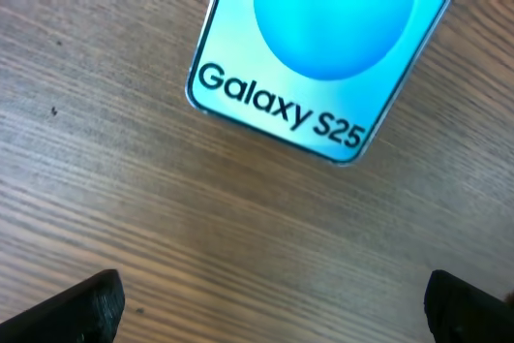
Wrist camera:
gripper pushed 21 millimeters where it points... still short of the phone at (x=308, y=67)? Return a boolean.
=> true
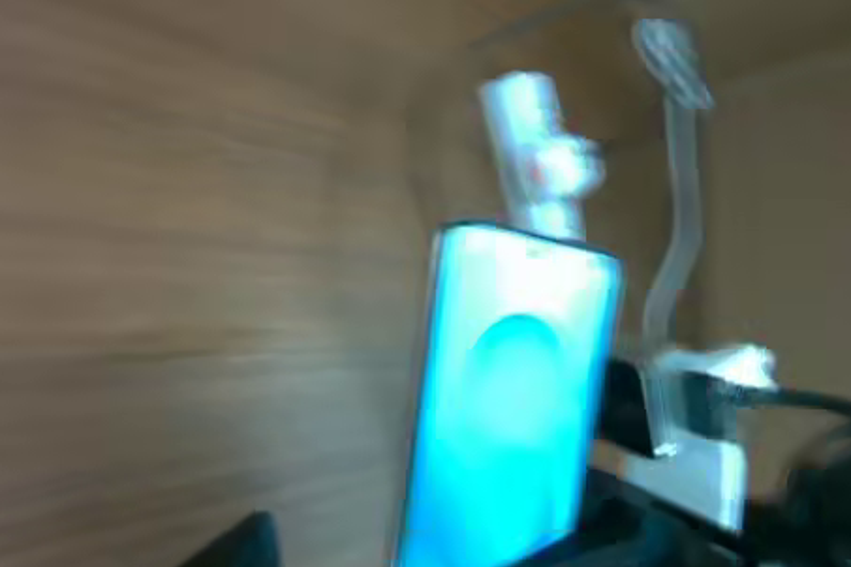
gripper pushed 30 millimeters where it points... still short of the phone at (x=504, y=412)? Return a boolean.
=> true
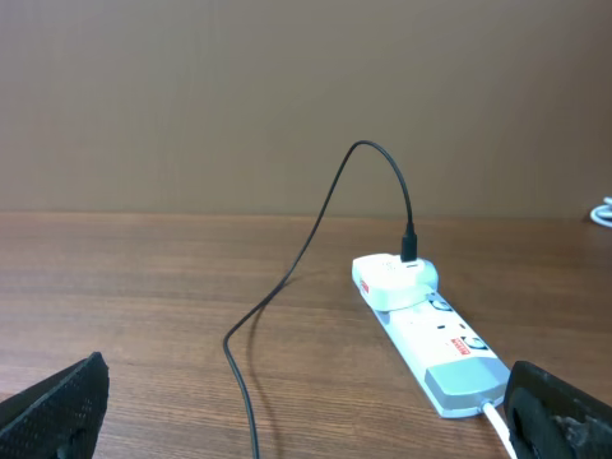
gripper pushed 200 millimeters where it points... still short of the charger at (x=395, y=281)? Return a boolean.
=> true
